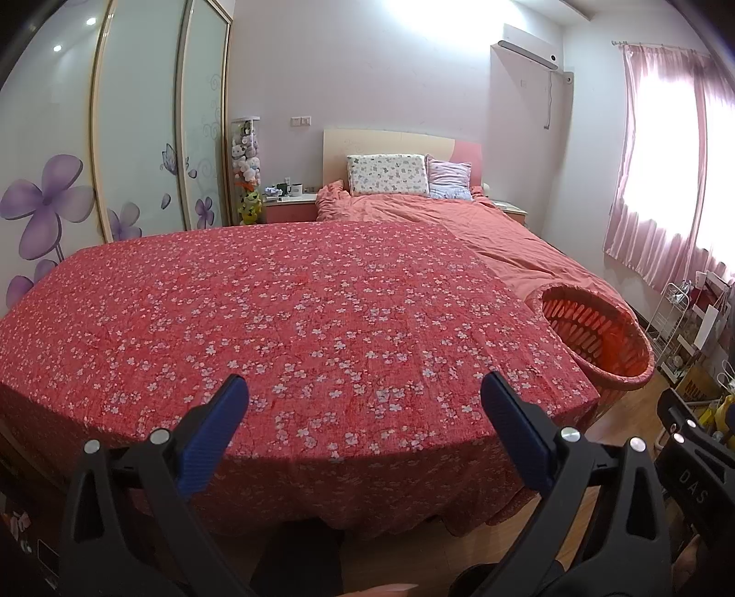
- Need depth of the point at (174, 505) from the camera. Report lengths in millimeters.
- 40 millimeters.
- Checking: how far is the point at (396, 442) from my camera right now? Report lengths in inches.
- Close to 7.4 inches.
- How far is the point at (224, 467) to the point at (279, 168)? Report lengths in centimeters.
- The distance is about 234.7 centimeters.
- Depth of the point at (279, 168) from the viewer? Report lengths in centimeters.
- Its depth is about 207.7 centimeters.
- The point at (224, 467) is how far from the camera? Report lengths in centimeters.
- Somewhere near 16.8 centimeters.
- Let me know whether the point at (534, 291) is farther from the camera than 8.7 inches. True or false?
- true
